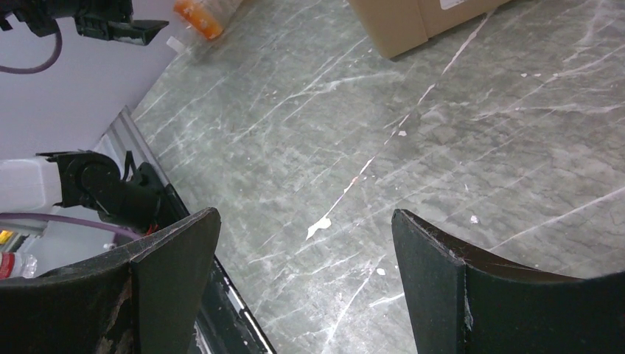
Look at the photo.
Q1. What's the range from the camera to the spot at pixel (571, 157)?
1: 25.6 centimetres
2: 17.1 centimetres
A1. 1: 25.6 centimetres

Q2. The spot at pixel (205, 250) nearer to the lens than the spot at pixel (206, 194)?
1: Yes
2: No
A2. 1: Yes

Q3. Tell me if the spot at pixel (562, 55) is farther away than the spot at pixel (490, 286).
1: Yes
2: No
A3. 1: Yes

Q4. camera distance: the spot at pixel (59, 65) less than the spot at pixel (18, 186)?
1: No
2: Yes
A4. 1: No

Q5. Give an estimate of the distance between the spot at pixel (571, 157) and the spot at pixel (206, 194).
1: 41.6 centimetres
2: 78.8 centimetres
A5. 1: 41.6 centimetres

